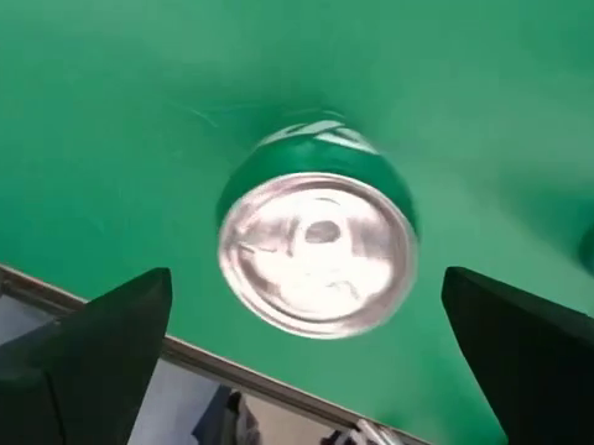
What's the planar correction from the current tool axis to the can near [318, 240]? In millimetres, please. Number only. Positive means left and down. -1, -10
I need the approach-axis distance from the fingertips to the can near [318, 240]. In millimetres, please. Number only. 10
